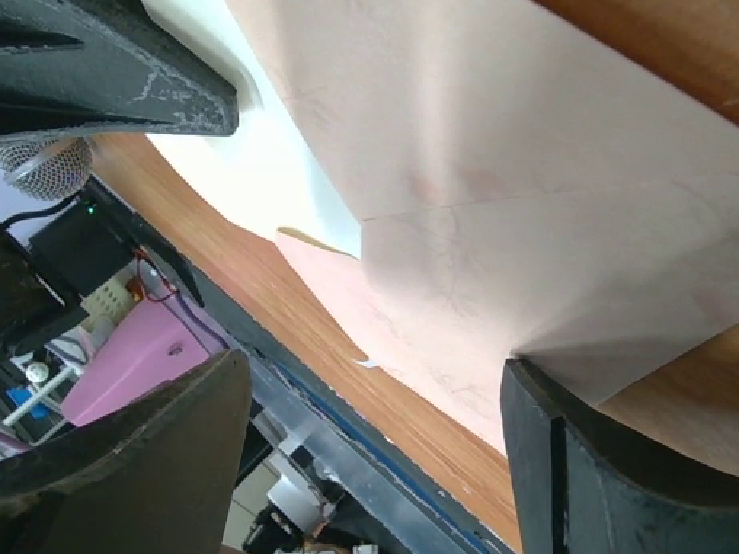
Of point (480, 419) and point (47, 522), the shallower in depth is point (47, 522).
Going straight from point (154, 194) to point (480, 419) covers 9.3 in.
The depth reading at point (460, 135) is 3.9 in.
